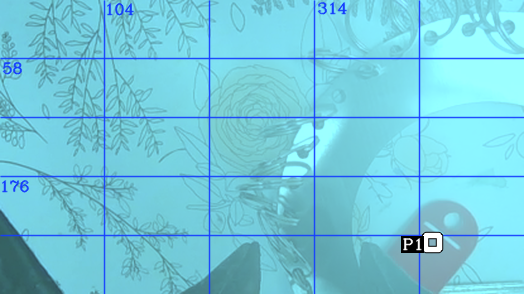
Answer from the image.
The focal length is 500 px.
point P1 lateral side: right
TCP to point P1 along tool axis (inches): 0.6
